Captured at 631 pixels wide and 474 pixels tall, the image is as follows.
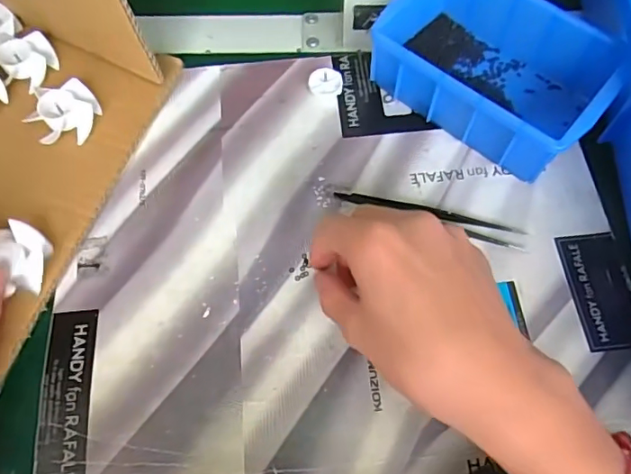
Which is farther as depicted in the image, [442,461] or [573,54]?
[573,54]

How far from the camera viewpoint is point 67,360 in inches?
11.77

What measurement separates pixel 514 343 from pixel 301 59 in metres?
0.26

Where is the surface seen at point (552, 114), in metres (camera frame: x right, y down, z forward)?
(0.163, -0.084, 0.353)

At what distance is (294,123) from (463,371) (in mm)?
218

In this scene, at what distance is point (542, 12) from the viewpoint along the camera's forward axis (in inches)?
13.33

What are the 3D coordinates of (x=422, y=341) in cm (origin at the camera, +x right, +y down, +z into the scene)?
(4.6, 4.4, 22.0)

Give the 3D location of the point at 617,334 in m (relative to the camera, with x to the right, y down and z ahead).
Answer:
(0.175, 0.056, 0.296)

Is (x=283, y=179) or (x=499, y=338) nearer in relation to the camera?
(x=499, y=338)

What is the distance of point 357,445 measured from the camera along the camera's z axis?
278 mm

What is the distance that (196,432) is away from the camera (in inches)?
11.14

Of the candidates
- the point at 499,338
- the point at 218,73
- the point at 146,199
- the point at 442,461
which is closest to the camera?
the point at 499,338

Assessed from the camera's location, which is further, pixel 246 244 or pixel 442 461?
pixel 246 244

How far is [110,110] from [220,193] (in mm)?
101

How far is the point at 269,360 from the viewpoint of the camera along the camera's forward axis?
0.979ft

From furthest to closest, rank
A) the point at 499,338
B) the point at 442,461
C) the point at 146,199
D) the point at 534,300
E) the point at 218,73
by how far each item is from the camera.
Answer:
1. the point at 218,73
2. the point at 146,199
3. the point at 534,300
4. the point at 442,461
5. the point at 499,338

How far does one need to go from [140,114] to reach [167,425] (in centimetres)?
21.0

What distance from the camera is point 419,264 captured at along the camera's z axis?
23.0 centimetres

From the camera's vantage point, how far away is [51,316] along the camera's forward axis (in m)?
0.31

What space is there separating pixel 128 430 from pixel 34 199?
0.16 m

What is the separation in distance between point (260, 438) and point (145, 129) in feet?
0.72

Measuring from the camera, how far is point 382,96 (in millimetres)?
374

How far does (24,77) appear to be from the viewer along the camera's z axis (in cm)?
36.9
